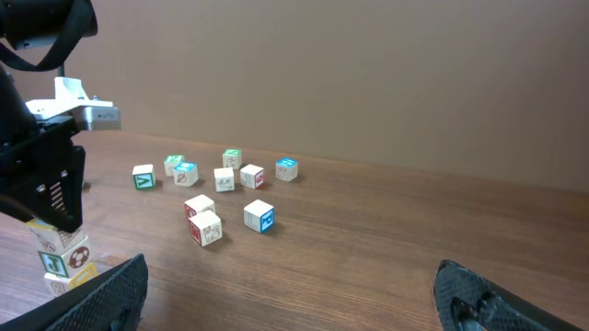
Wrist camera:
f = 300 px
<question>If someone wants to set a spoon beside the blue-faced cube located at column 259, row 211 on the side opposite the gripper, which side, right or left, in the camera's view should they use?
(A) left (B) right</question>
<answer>A</answer>
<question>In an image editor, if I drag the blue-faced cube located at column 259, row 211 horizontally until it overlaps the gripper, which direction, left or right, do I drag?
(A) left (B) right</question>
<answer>B</answer>
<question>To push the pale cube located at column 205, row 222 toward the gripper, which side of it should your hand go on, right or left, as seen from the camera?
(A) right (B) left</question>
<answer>B</answer>
